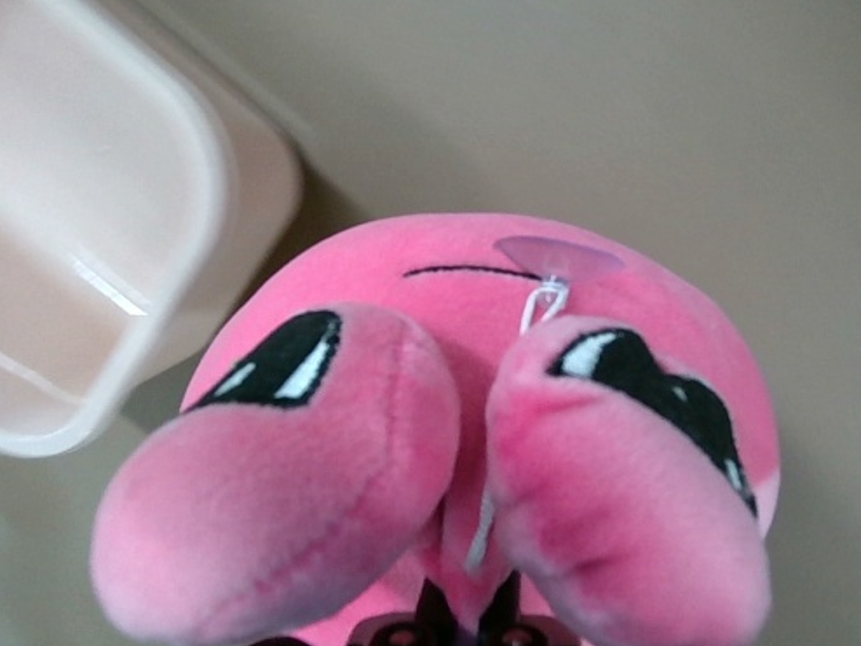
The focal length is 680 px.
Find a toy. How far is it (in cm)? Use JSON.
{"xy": [375, 439], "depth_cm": 9.6}
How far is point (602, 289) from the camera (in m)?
0.154
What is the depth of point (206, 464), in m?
0.085
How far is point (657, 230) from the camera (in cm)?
43.3
